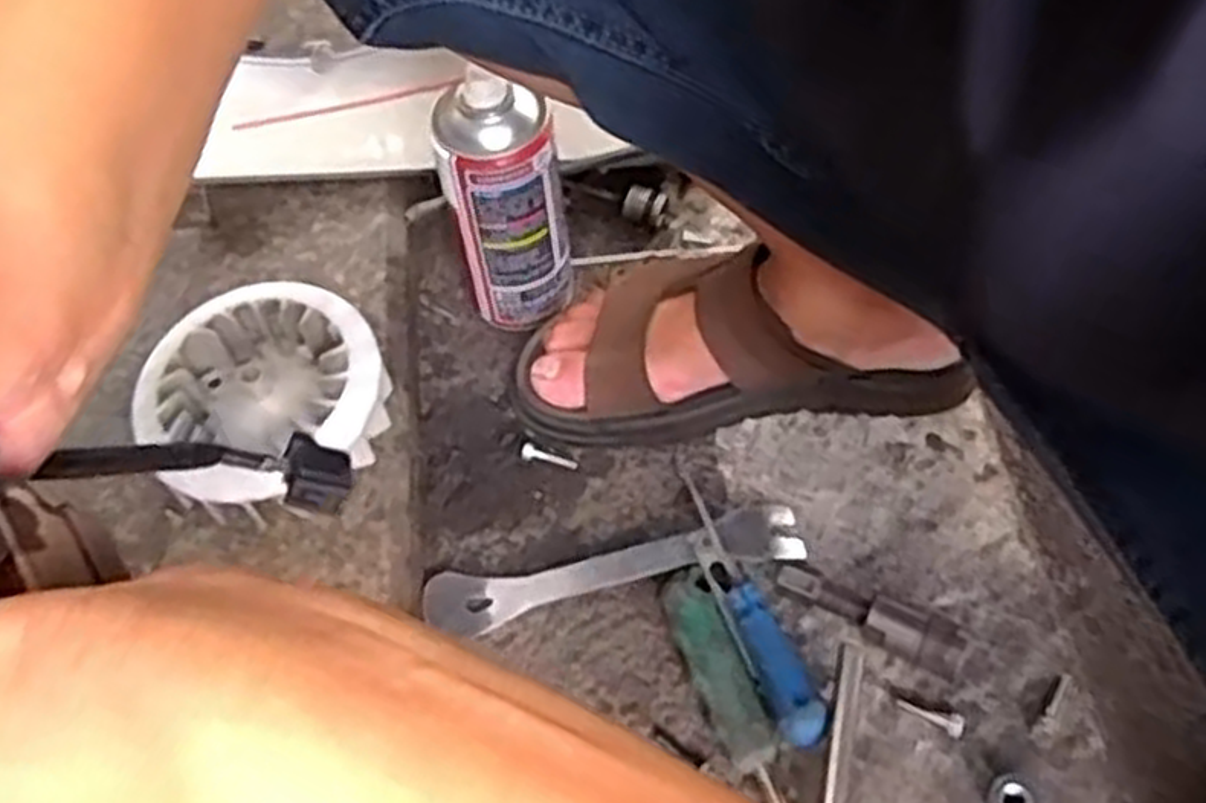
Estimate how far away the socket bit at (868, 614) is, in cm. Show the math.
Opposite edges: (777, 565), (966, 660)
Actual span parallel to the image plane ≈ 10.5 cm
Span in the image = √((966 - 777)² + (660 - 565)²) = 212 px
Focal length ≈ 1140 px
Distance from the camera = focal length × actual span / span in the image = 1140 × 10.5 / 212 = 56.5 cm
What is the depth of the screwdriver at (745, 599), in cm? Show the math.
Opposite edges: (683, 476), (820, 742)
Actual span parallel to the image plane ≈ 15.0 cm
Span in the image = √((820 - 683)² + (742 - 476)²) = 299 px
Distance from the camera = focal length × actual span / span in the image = 1140 × 15.0 / 299 = 57.2 cm
